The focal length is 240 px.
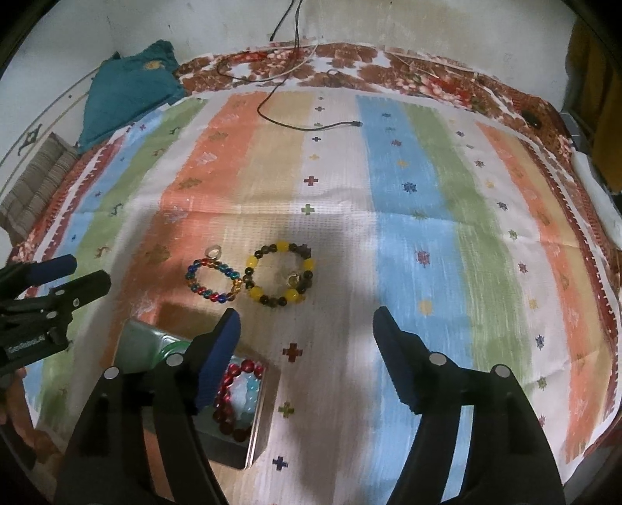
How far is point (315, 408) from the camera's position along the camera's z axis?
187 mm

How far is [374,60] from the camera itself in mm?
569

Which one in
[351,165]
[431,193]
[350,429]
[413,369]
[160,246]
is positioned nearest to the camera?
[413,369]

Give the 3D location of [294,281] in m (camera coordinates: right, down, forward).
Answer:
(-0.018, 0.029, 0.254)

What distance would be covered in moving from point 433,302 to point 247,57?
93.4cm

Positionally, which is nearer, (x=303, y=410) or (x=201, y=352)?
(x=201, y=352)

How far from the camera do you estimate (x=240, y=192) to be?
323 mm

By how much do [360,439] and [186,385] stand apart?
18.5cm

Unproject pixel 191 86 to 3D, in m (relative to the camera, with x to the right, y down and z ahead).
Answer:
(-0.390, -0.549, 0.567)

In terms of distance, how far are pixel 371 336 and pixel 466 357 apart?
11.5 cm

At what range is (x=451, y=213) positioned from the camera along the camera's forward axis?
0.29m

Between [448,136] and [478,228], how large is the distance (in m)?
0.26

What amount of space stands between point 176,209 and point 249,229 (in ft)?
0.42

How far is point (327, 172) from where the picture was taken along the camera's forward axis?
33.6cm

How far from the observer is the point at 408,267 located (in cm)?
25.8

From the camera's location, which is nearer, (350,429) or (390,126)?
(350,429)

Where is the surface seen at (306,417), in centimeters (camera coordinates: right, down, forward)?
(-0.4, 15.0, 18.2)

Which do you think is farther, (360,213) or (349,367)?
(360,213)

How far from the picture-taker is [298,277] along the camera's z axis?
10.04 inches

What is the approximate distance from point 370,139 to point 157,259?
0.39 m

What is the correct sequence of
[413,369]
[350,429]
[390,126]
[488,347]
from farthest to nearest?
[390,126] > [488,347] > [350,429] > [413,369]

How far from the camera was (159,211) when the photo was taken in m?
0.31

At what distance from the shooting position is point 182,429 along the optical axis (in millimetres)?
45
